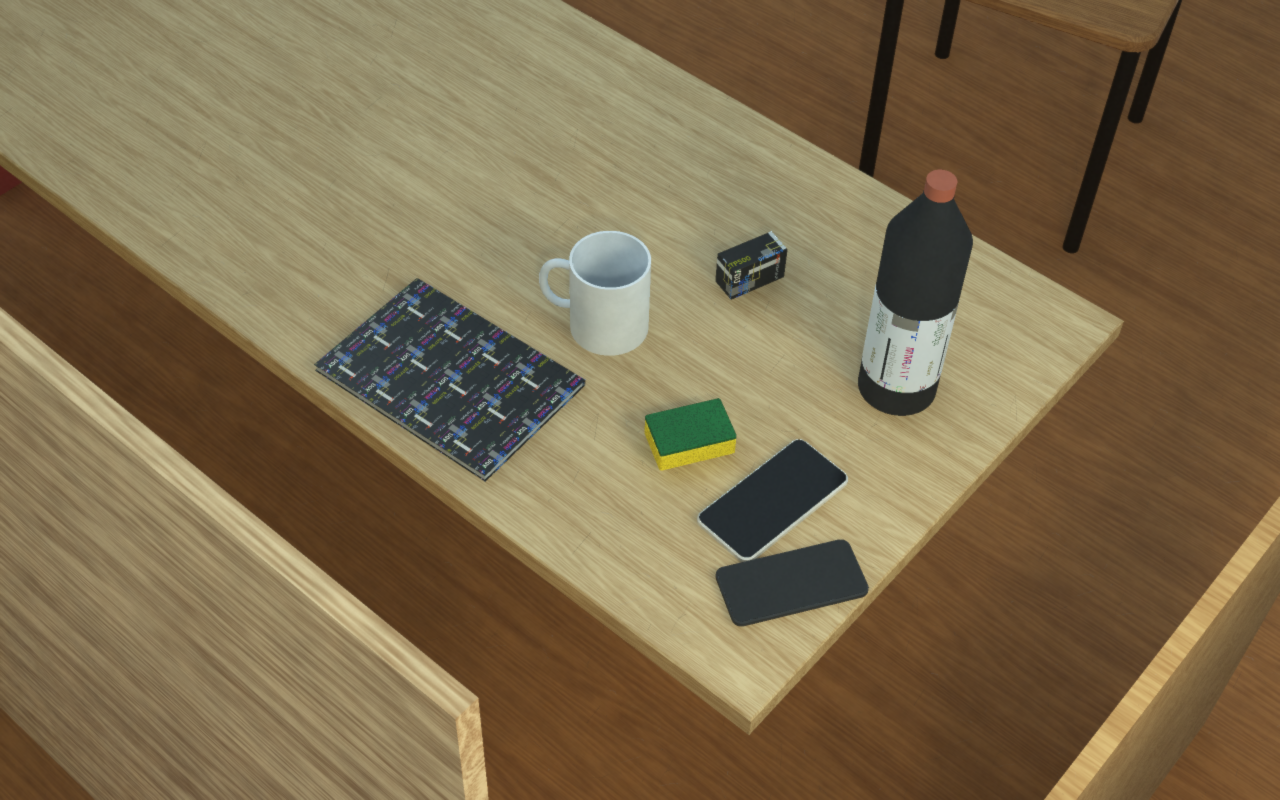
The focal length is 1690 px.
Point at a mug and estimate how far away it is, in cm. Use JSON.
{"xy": [605, 308], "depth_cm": 184.7}
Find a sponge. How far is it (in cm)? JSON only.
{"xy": [690, 434], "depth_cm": 179.8}
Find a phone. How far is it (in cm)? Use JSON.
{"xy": [772, 500], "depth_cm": 177.4}
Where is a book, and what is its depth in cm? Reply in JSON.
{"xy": [450, 378], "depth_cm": 186.7}
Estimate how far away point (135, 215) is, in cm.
203.2
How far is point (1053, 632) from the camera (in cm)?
241.2
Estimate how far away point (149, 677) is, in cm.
155.4
